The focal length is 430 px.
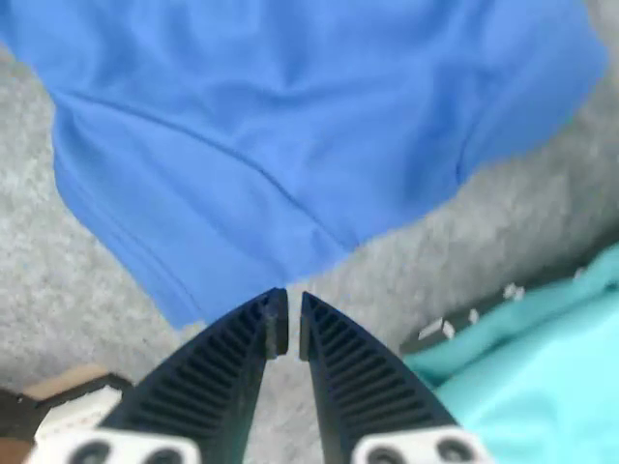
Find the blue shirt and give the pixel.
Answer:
(272, 127)

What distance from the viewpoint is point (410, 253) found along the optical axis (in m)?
0.210

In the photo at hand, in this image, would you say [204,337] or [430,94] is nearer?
[204,337]

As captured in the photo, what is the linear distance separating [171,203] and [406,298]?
124mm

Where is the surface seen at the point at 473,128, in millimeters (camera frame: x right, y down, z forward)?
(64, -43, 181)

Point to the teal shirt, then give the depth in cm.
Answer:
(522,378), 19.4 cm

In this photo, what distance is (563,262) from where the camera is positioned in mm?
209

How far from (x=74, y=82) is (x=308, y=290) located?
13.8 centimetres

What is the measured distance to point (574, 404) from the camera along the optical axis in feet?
0.673

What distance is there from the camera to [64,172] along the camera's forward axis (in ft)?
0.647

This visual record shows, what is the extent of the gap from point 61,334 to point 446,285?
21.1 centimetres

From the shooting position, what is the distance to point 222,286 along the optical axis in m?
0.223

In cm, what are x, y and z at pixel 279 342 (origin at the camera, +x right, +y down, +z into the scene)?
(-1.1, 3.1, 12.1)

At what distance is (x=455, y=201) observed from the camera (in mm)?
196

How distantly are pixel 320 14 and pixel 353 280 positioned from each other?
0.395ft

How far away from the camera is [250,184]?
19.7 centimetres

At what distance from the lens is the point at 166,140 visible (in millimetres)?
188

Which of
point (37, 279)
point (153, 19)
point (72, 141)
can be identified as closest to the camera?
point (153, 19)

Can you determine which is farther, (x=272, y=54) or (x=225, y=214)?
(x=225, y=214)
